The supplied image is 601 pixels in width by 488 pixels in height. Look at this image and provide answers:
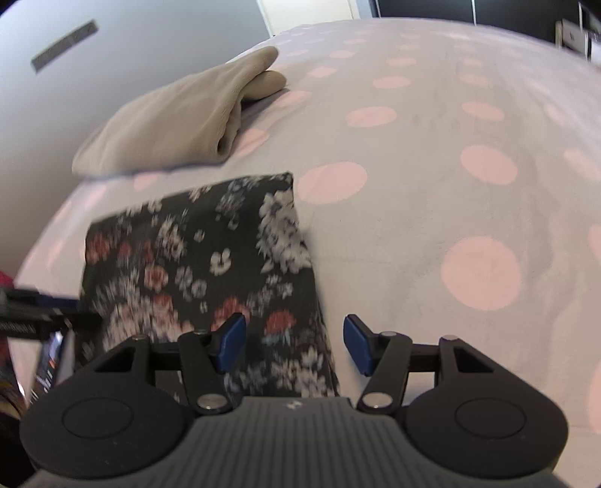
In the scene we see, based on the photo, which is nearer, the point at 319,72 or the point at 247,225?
the point at 247,225

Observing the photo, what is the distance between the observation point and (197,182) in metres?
0.329

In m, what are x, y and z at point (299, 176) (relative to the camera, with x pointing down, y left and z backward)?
(-0.077, -0.003, -0.277)

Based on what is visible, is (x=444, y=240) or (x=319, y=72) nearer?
(x=444, y=240)

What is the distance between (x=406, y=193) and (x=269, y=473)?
0.238m

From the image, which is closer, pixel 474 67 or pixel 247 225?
pixel 247 225

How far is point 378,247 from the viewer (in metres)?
0.209

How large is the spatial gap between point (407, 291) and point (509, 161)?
0.194 m

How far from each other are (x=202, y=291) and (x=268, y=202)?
77 mm

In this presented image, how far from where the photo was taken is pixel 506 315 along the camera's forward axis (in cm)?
15.0

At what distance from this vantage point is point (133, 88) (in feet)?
4.206

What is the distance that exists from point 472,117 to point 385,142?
0.135 m

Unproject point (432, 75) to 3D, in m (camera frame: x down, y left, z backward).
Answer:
(-0.292, -0.223, -0.354)

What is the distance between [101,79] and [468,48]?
1.732 metres

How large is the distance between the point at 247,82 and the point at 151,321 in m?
0.378

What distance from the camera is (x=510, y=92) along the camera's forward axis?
0.293m

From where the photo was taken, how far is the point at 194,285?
0.194 m

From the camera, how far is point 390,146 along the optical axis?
0.273 metres

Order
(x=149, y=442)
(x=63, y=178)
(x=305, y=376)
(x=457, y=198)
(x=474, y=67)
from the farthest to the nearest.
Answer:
(x=63, y=178), (x=474, y=67), (x=457, y=198), (x=305, y=376), (x=149, y=442)

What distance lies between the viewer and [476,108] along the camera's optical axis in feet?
0.925

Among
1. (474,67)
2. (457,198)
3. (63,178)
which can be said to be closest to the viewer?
(457,198)

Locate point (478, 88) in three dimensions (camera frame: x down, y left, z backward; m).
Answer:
(-0.256, -0.282, -0.311)

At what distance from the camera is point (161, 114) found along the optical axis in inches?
15.34
